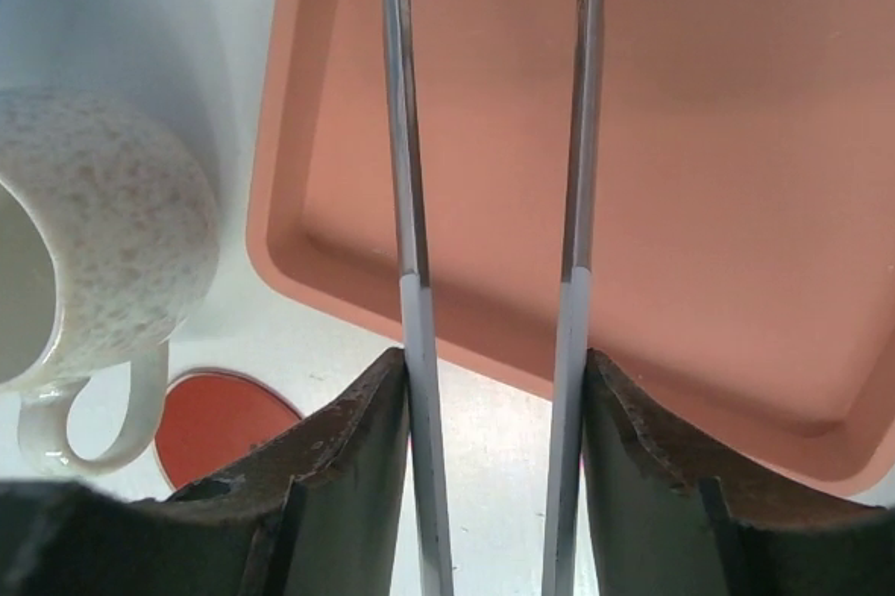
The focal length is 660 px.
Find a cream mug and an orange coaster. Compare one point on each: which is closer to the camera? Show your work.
Cream mug: pixel (0, 255), depth ≈ 22.2 cm
Orange coaster: pixel (223, 411), depth ≈ 28.4 cm
Compare the depths: 22.2 < 28.4
Closer to the camera: cream mug
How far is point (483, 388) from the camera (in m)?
0.265
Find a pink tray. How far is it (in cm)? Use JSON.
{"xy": [866, 70], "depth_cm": 19.8}
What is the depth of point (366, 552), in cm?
9.0
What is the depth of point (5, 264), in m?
0.222
